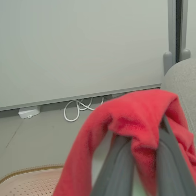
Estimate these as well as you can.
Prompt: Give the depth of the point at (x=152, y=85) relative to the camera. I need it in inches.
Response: About 33.2in

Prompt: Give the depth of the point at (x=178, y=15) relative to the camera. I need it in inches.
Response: About 25.1in

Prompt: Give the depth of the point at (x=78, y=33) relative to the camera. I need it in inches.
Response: About 28.9in

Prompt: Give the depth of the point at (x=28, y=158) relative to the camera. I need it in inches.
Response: About 31.8in

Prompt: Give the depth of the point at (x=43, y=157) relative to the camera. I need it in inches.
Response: About 31.0in

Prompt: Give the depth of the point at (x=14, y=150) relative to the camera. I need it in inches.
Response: About 33.9in

